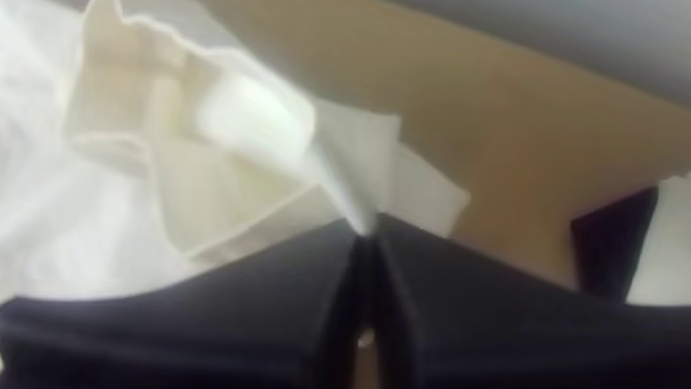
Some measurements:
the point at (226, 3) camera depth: 14.3 inches
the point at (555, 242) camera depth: 11.5 inches
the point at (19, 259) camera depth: 10.6 inches
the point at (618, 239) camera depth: 10.6 inches
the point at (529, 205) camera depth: 11.9 inches
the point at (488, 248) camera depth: 11.4 inches
